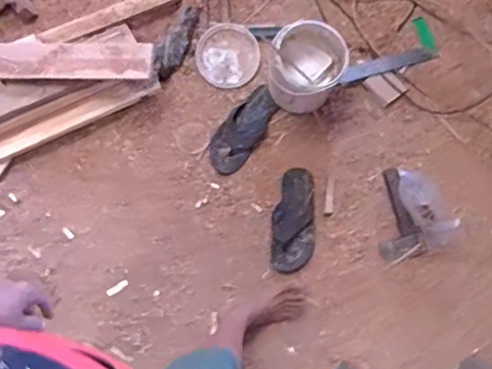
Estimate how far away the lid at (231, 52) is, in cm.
154.8
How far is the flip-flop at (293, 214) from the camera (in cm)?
145.2
